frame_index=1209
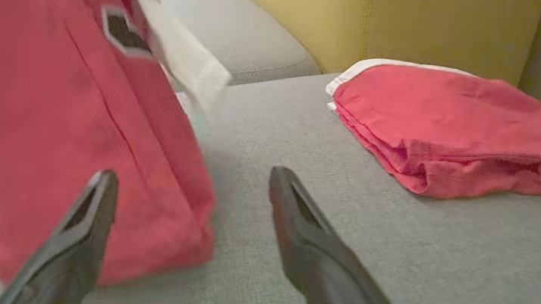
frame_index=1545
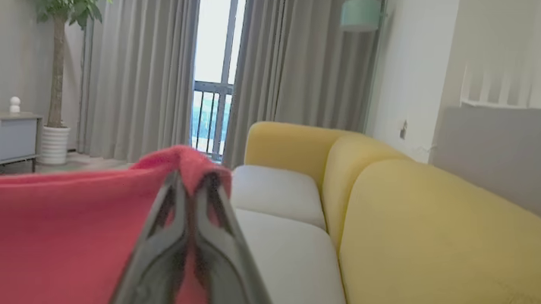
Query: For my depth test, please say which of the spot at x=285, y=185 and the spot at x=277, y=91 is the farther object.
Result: spot at x=277, y=91
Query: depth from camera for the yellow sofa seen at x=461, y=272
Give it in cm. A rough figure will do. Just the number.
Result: 57
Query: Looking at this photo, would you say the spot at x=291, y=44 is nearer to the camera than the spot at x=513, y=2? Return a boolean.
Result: false
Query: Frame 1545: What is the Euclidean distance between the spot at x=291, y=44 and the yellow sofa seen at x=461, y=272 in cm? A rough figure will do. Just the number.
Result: 323
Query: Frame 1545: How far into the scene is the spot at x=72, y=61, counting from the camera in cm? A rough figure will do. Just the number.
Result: 350
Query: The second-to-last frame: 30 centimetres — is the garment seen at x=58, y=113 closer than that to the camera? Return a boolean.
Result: true
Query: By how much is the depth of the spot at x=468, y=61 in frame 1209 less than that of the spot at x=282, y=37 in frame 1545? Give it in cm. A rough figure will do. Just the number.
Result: 294
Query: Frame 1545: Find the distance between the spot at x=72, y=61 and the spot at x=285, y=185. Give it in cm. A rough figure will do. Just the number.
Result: 270
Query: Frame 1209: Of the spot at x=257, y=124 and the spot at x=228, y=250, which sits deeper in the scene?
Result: spot at x=257, y=124
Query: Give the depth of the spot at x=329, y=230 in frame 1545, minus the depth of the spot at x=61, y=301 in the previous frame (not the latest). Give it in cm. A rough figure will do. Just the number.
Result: 168
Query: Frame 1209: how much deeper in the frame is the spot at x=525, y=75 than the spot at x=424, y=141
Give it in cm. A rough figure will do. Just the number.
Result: 41
